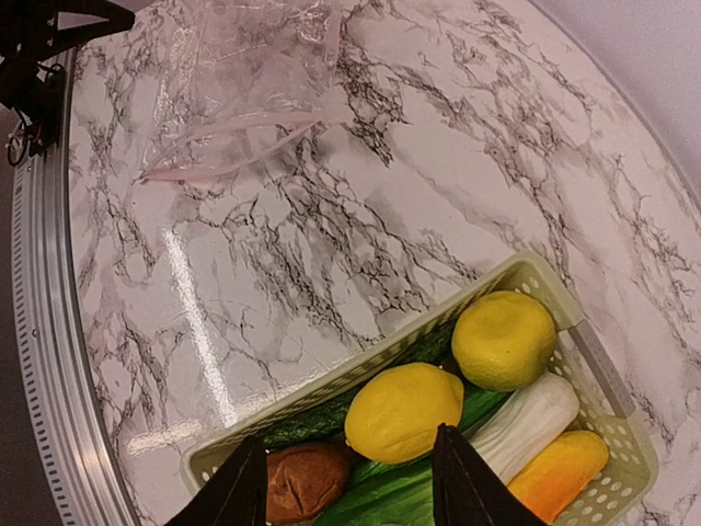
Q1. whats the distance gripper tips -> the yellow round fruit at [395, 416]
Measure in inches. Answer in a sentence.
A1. The yellow round fruit at [395, 416] lies roughly 5.4 inches from the fingertips.

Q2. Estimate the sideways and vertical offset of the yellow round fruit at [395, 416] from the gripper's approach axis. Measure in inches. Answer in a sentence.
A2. The alignment correction needed for the yellow round fruit at [395, 416] in the gripper's frame is 1.3 inches right and 3.8 inches down.

